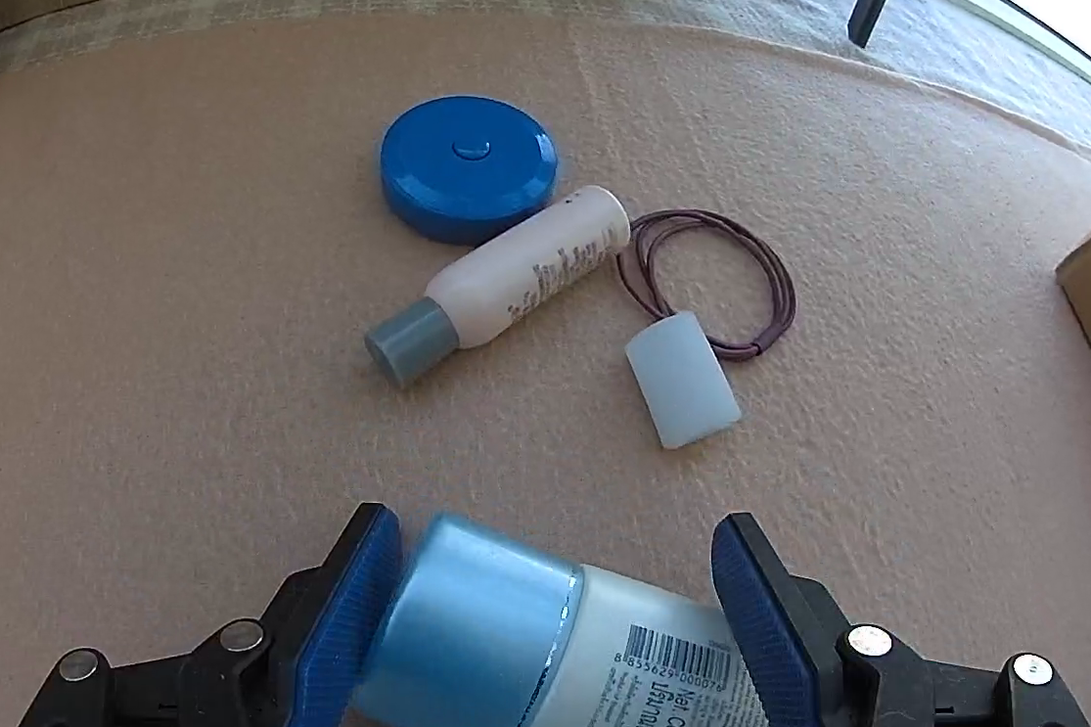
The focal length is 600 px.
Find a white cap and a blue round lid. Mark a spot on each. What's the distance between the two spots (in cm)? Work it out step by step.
White cap: at (675, 364), depth: about 14.2 cm
Blue round lid: at (463, 165), depth: about 15.5 cm
Gap across the image: about 7.6 cm
Depth gap = 15.5 - 14.2 = 1.3 cm
Straight-line distance = sqrt(gap across the image^2 + depth gap^2) = sqrt(7.6^2 + 1.3^2) = 7.7 cm
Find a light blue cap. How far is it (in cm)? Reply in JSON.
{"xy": [468, 647], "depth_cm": 8.6}
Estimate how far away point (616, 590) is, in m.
0.10
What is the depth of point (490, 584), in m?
0.09
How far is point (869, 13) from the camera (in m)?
0.27
